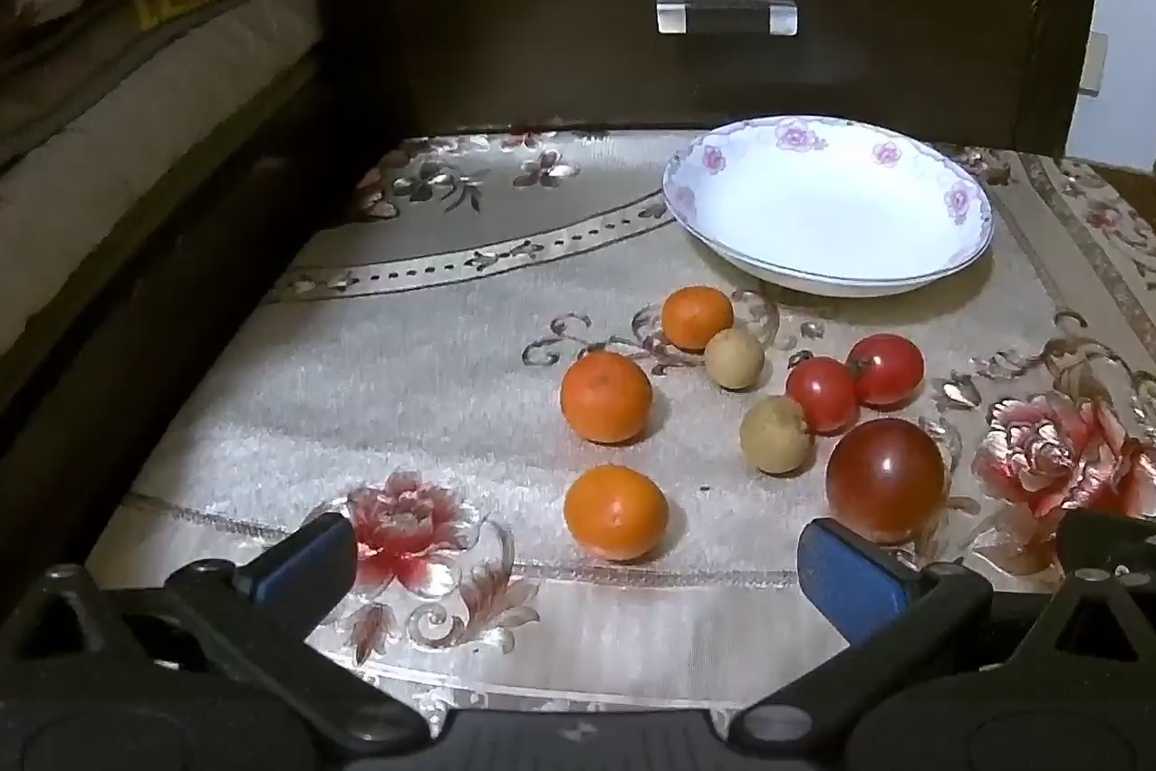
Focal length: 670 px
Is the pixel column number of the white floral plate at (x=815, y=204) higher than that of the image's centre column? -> yes
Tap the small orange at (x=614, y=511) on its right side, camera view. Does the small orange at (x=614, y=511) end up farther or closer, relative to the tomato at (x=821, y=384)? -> farther
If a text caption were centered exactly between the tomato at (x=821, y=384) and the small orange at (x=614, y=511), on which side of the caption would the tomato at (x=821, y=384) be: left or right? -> right
